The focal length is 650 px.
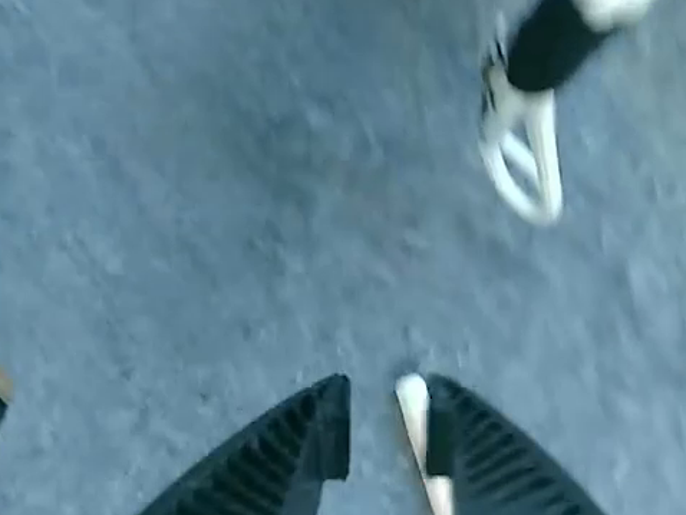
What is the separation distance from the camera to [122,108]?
0.259 meters

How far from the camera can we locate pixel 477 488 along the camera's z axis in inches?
3.72

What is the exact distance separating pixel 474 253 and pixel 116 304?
0.135 metres

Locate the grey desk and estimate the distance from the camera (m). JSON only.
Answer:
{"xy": [181, 187], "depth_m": 0.253}

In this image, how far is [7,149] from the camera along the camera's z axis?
25.8 cm

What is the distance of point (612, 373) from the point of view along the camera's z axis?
0.770 ft

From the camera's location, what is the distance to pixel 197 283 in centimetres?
24.7

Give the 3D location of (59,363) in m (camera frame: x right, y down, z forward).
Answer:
(-0.103, 0.039, 0.245)

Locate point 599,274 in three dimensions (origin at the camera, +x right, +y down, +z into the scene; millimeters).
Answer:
(98, 7, 240)

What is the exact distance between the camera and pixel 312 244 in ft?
0.811

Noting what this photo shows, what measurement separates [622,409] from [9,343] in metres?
0.227

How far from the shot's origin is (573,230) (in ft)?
0.798

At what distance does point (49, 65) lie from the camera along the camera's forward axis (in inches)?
10.34

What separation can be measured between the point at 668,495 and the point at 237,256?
0.601ft
